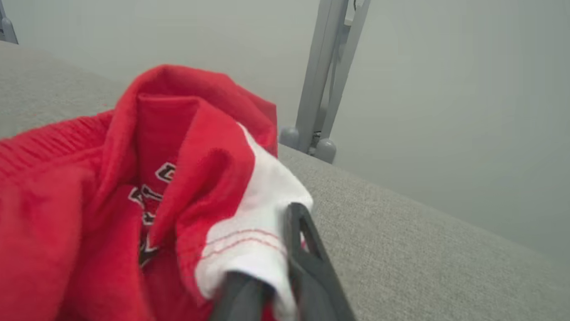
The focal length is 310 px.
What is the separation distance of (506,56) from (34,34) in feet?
3.611

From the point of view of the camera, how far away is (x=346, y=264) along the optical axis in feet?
0.600

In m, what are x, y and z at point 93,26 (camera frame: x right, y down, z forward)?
(-0.449, -0.314, 0.731)

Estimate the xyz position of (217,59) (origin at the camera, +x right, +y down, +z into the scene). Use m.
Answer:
(-0.130, -0.192, 0.610)

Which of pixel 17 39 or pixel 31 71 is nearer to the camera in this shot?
pixel 31 71

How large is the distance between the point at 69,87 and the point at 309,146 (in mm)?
399

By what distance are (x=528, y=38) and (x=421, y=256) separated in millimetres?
350

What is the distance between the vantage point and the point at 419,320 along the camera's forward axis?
0.530 ft

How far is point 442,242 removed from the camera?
0.225 m

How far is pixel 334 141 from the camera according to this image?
580mm

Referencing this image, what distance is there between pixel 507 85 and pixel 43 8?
1026 mm

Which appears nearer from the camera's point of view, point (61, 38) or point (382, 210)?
point (382, 210)

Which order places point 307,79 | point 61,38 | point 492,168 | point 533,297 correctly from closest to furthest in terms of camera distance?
point 533,297 < point 492,168 < point 307,79 < point 61,38

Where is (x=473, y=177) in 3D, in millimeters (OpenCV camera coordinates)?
(293, 27, 487)

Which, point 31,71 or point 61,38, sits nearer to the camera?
point 31,71

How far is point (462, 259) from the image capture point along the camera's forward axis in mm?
214

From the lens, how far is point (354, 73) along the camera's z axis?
1.678ft

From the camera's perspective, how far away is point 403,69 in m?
0.475

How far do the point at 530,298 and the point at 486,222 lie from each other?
1.166 feet

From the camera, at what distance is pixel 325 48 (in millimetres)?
513

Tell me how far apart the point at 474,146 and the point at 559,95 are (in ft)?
0.378

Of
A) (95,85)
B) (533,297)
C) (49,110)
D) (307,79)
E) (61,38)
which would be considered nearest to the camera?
(533,297)

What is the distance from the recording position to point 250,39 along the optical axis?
0.560 meters
